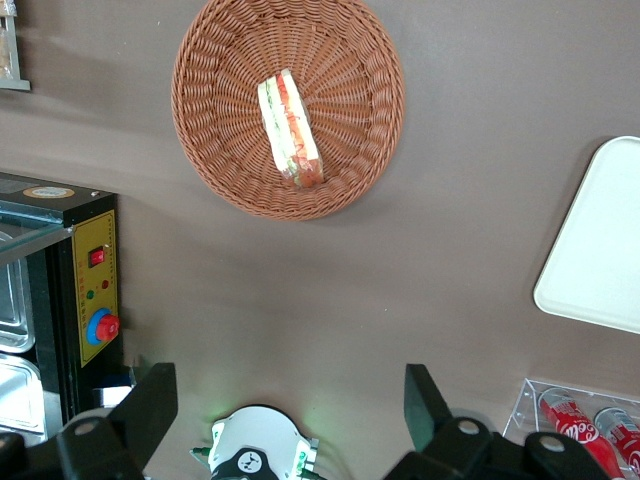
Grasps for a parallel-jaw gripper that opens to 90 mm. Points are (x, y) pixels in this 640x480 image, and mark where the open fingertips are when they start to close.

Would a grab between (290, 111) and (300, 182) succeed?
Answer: No

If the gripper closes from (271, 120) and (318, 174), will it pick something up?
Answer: No

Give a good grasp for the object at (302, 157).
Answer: [[258, 154], [330, 133]]

